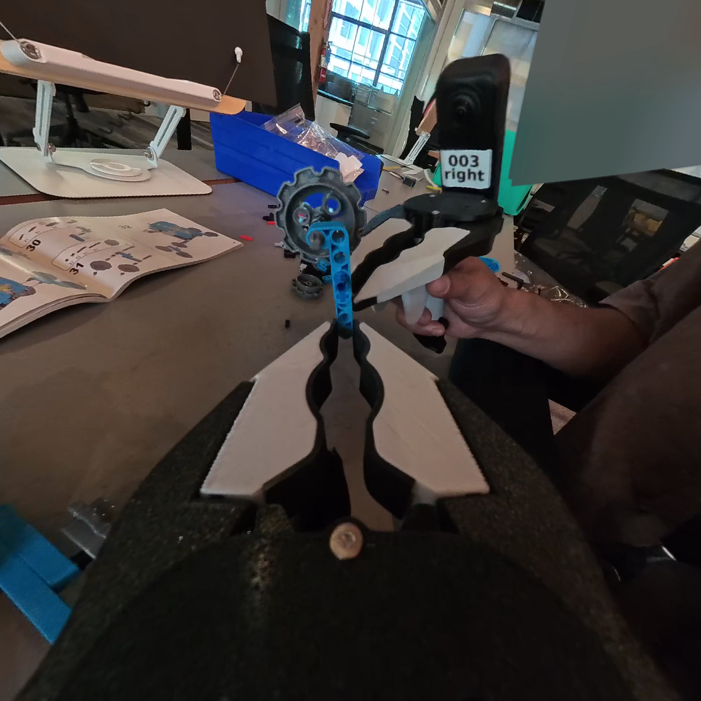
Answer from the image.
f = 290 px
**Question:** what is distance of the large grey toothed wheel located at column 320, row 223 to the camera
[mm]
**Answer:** Around 121mm.

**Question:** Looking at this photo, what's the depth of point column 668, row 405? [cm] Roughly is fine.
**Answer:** Its depth is about 21cm.

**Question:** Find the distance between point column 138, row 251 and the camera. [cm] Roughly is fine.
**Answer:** Depth: 30cm.

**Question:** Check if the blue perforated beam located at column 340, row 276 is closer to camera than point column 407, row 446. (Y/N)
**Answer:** N

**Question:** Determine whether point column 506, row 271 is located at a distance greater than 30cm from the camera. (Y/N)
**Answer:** Y

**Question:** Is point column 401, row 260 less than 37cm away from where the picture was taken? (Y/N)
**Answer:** Y

